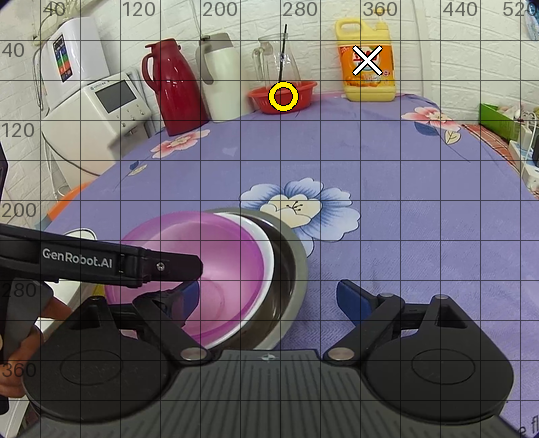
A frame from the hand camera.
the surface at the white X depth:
506 mm
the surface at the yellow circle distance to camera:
551 mm
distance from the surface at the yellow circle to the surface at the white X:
242 mm
